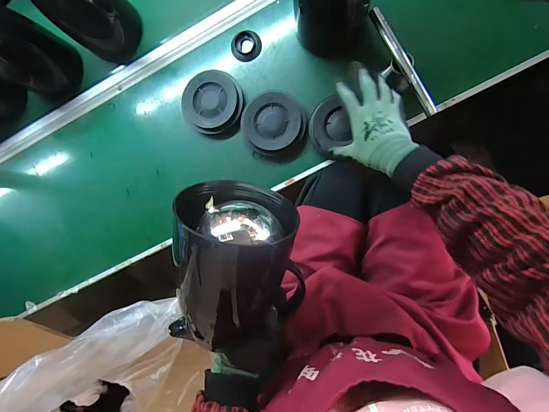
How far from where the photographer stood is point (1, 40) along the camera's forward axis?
555 mm

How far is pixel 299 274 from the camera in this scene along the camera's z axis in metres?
0.376

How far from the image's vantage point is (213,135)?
599 millimetres

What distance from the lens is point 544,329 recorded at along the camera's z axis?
26.7 cm

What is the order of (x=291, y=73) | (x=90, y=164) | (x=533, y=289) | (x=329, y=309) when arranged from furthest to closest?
(x=90, y=164) → (x=291, y=73) → (x=329, y=309) → (x=533, y=289)

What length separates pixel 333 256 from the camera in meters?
0.510

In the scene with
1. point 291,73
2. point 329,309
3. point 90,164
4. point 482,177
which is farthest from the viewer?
point 90,164

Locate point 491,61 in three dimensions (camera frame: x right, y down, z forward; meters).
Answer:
(0.377, -0.251, 0.527)

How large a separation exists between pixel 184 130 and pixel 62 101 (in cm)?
29.8

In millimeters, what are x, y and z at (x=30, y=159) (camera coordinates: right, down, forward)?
(-585, -113, 725)

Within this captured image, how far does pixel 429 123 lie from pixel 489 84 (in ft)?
2.761

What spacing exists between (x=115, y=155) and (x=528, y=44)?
801 mm

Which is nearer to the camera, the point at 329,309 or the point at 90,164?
the point at 329,309

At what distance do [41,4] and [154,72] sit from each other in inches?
7.88

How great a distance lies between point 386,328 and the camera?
456 millimetres

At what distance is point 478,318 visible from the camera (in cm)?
49.5

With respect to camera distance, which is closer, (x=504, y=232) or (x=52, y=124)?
(x=504, y=232)

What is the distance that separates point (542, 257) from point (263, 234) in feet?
0.911

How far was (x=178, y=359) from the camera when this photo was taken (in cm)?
62.9

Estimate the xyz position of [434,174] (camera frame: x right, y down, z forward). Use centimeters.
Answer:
(19.8, -3.9, 37.6)

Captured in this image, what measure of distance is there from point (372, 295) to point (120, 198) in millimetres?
537

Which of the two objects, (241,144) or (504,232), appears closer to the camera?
(504,232)

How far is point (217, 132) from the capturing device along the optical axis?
591 millimetres
